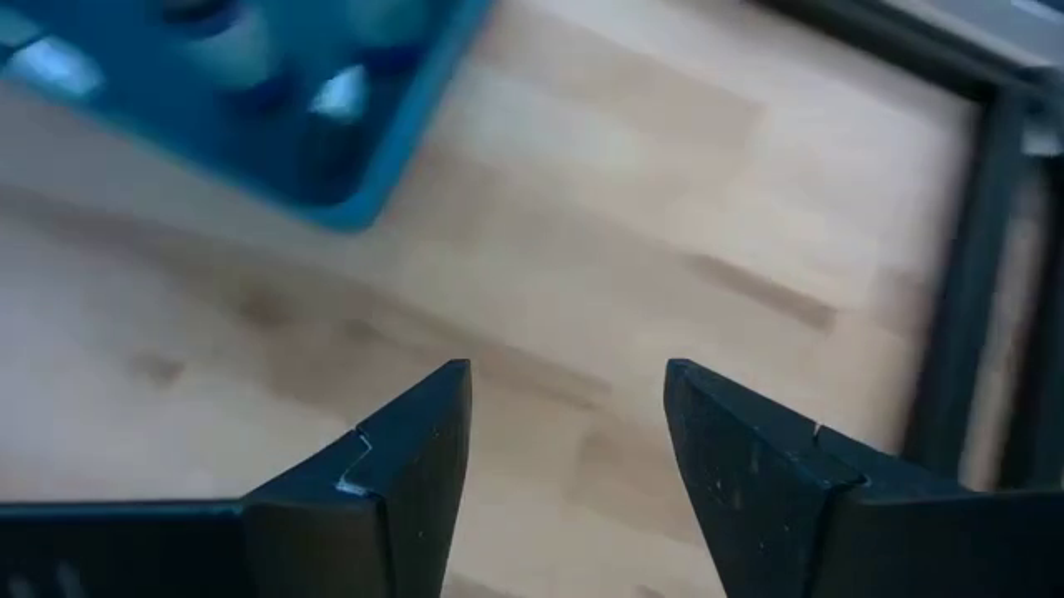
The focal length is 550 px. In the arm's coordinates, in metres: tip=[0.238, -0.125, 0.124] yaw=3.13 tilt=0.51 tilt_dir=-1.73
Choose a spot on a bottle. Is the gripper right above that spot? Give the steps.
Bottle: pixel (220, 25)
Spot straight below the gripper: (529, 383)
Gap right in the image ≈ -0.112 m
Gap up in the image ≈ 0.121 m
Image right, in the arm's axes = (cos(yaw), sin(yaw)) = (cos(3.13), sin(3.13)) = (-1.000, 0.012)
Image up, in the arm's axes = (-sin(yaw), cos(yaw)) = (-0.012, -1.000)
Move = gap right × image right + gap up × image up = -0.112 × (-1.000, 0.012) + 0.121 × (-0.012, -1.000) = (0.111, -0.122) m
Goal = tip + move = (0.238, -0.125) + (0.111, -0.122) = (0.349, -0.247) m
Length of the move = √(0.111² + (-0.122)²) = 0.165 m
Lined up (within 0.02 m)? 0.165 ≥ 0.02, so no
